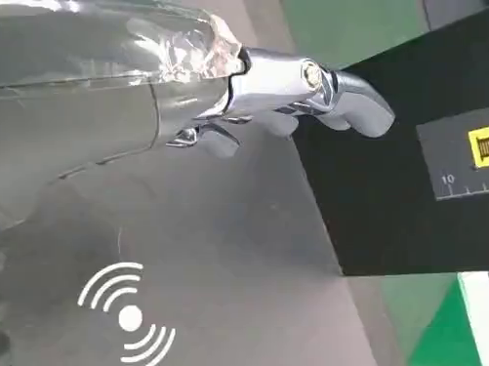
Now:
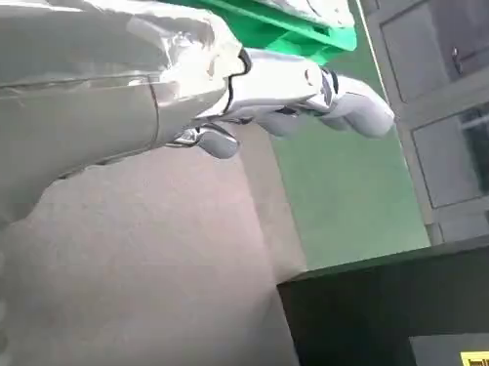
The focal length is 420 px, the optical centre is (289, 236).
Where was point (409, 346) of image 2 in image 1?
[416, 136]
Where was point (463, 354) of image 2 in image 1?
[470, 133]
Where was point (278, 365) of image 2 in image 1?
[285, 177]
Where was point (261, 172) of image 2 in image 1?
out of view
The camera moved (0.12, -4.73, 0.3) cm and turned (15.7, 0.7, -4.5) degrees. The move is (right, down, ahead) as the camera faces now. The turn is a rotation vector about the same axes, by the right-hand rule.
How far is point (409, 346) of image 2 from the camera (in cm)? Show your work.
In image 1: (416, 136)
Lens distortion: small
Without the rotation = (416, 136) rotated by (-15.7, -0.7, 4.5) degrees = (410, 263)
Shift in y = 263 - 346 = -83 px
Pixels from centre = 263 - 236 = 27 px
Depth = (focal length × move down - pixels from centre × move ahead) / shift = (420 × (-4.73) - 27 × 0.3) / (-83) = (-1986.6 - 8.1) / (-83) = -1994.7 / (-83) = 24.0 cm
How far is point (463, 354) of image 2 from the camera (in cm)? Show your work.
In image 1: (470, 133)
Lens distortion: small
Without the rotation = (470, 133) rotated by (-15.7, -0.7, 4.5) degrees = (463, 264)
Shift in y = 264 - 354 = -90 px
Pixels from centre = 264 - 236 = 28 px
Depth = (focal length × move down - pixels from centre × move ahead) / shift = (420 × (-4.73) - 28 × 0.3) / (-90) = (-1986.6 - 8.4) / (-90) = -1995 / (-90) = 22.2 cm
